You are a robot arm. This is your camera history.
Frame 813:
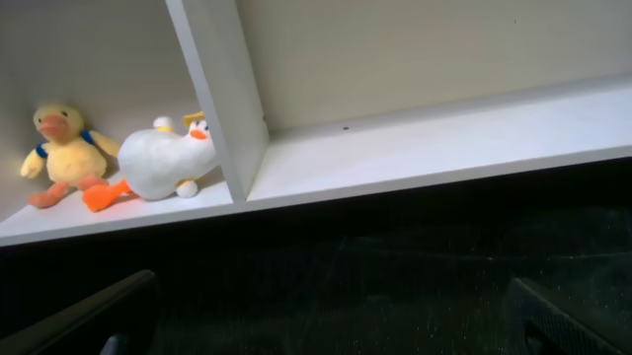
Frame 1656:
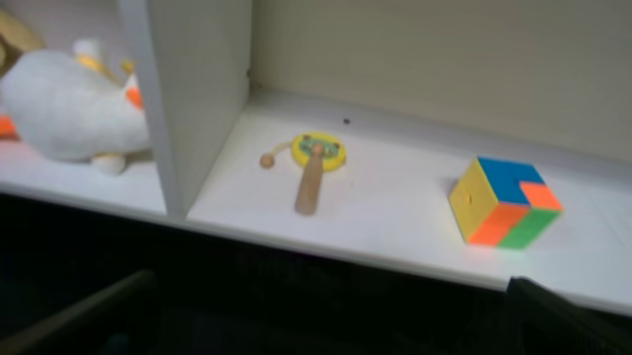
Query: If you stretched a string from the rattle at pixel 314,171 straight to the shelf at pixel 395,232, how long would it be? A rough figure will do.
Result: 3 inches
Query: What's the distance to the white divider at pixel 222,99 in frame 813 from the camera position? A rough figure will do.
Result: 12 inches
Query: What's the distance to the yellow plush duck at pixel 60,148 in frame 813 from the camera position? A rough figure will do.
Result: 16 inches
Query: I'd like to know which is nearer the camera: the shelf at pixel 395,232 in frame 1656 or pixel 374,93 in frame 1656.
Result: the shelf at pixel 395,232 in frame 1656
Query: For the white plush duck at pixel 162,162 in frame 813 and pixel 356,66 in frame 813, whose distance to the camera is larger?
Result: pixel 356,66 in frame 813
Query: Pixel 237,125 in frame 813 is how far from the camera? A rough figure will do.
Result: 13 inches
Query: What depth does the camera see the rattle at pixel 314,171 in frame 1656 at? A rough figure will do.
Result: 11 inches
